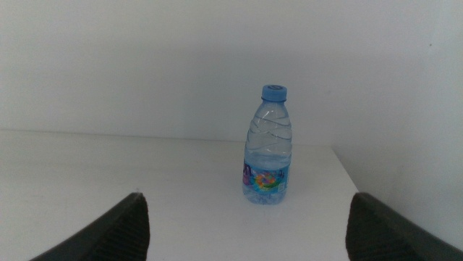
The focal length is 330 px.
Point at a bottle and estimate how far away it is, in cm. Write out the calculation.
Location: (268, 148)
Endpoints: (264, 204), (273, 84)
Size in pixels = sqrt((273 - 264)^2 + (204 - 84)^2) = 120 px
True size: about 16.7 cm
Distance = focal length * true size / size in pixels = 330 * 16.7 / 120 = 45.9 cm
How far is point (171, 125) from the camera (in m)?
0.651
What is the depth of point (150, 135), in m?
0.660
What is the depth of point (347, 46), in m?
0.593
